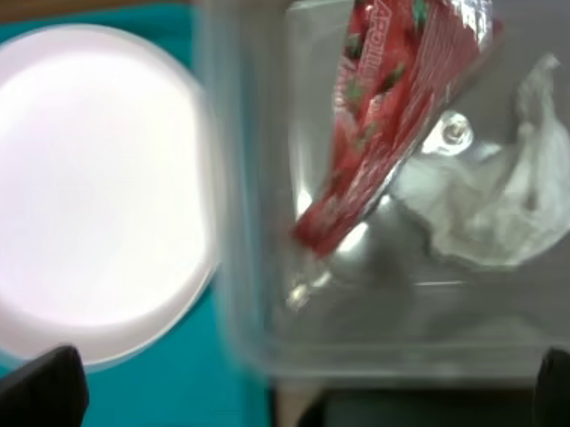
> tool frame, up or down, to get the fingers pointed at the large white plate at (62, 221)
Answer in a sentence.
Go down.
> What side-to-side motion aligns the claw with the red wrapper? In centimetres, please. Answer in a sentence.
That's 4.8 cm to the right.
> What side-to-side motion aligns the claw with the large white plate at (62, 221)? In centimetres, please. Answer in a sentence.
That's 14.2 cm to the left.
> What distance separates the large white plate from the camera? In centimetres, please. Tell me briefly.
Estimated at 28.0 cm.
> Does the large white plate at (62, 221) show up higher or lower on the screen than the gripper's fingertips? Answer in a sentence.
In the 2D image, the large white plate at (62, 221) appears higher than the gripper's fingertips.
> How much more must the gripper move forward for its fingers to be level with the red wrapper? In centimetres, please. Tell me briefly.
About 14.8 cm.
